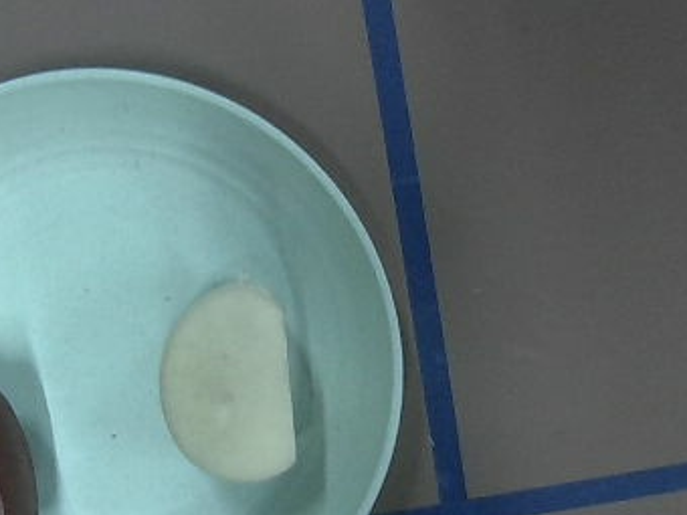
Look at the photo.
> Where along the depth axis is point column 188, row 182, counting from the camera (millimetres)? Format: JSON
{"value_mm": 323}
> what is distance of point column 500, row 83 to the camera
In millimetres, please. Format: JSON
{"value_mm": 335}
> Find the depth of point column 120, row 31. In millimetres, please. Format: JSON
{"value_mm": 323}
> How far does the camera sit from point column 237, row 354 (millimetres)? Format: JSON
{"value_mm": 299}
